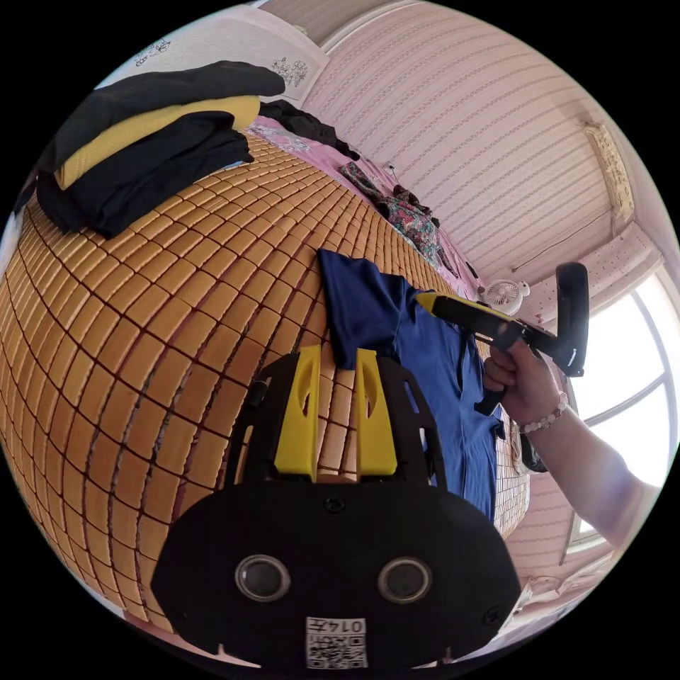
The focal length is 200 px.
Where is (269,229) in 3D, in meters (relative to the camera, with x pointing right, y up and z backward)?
(-0.085, 0.135, -0.199)

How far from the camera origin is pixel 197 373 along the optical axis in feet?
0.360

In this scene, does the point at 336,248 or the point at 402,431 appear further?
the point at 336,248

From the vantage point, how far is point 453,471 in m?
0.231

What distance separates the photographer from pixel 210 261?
14.4cm

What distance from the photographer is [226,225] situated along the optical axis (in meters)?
0.165

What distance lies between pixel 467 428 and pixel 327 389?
11.56 inches

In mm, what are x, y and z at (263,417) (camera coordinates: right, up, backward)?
(-32, -28, -74)

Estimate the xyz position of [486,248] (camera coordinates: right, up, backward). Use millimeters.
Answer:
(1184, 809, -1286)

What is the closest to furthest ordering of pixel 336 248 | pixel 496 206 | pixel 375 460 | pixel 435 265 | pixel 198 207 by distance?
pixel 375 460
pixel 198 207
pixel 336 248
pixel 435 265
pixel 496 206

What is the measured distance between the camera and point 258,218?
195 mm

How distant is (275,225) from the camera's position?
0.207m

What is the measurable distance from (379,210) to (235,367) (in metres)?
0.535

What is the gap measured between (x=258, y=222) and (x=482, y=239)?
1.747 m

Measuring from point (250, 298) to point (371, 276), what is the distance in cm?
15.9

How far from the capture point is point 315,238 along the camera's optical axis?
0.238 m

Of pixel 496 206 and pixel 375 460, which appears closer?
pixel 375 460

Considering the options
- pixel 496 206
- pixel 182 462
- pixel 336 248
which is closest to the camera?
pixel 182 462

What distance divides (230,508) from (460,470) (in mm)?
329

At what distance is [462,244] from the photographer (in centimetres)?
133.1

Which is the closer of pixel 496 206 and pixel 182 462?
pixel 182 462

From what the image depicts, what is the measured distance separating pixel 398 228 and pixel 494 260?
58.95 inches

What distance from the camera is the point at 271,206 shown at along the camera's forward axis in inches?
8.55
